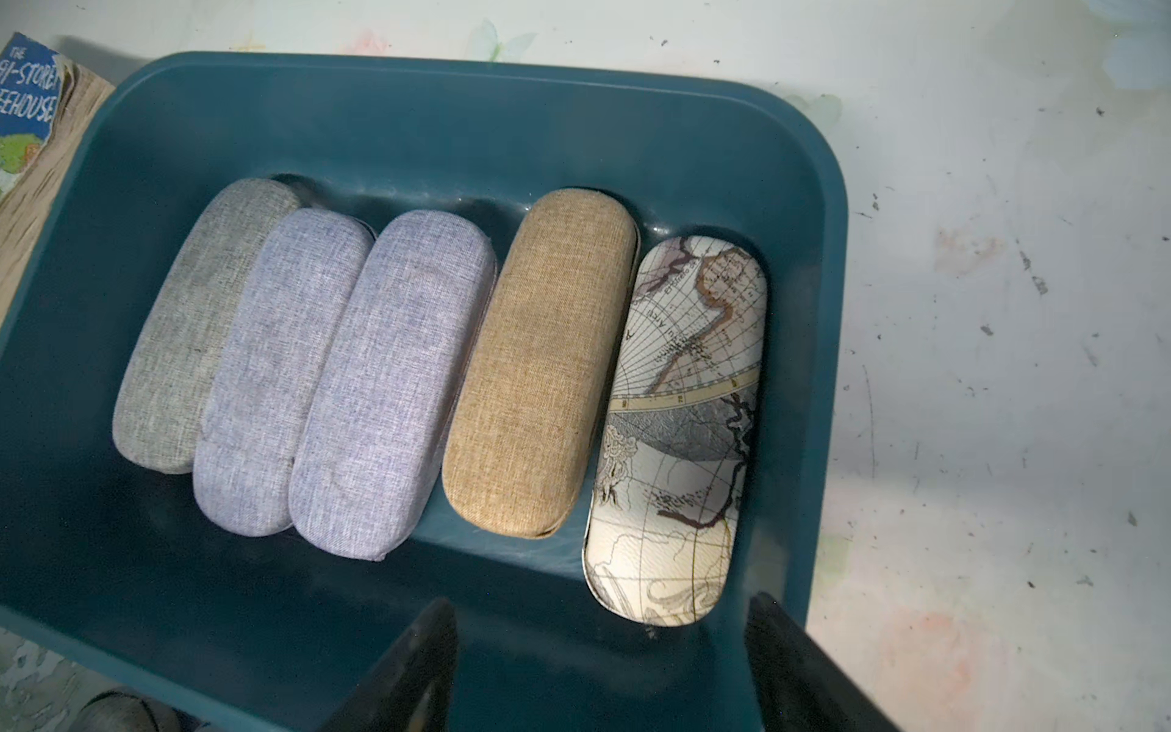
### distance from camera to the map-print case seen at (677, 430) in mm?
Roughly 171 mm.

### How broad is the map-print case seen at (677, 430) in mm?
Roughly 61 mm.

